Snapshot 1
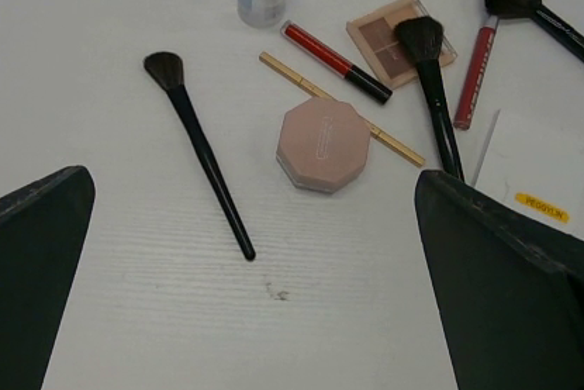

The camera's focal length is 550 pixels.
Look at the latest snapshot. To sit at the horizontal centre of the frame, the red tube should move left.
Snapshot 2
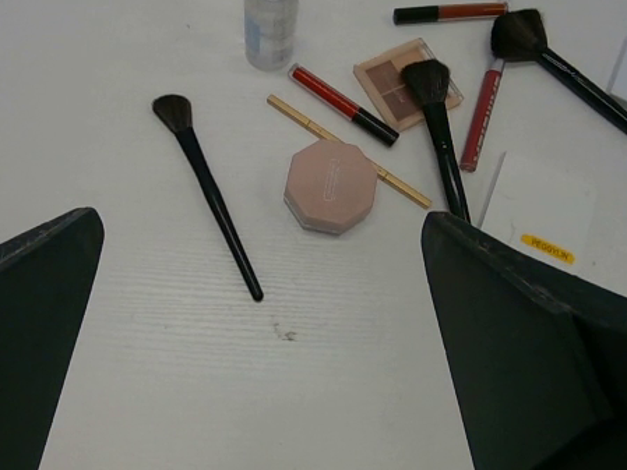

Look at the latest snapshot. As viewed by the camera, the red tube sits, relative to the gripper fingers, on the right.
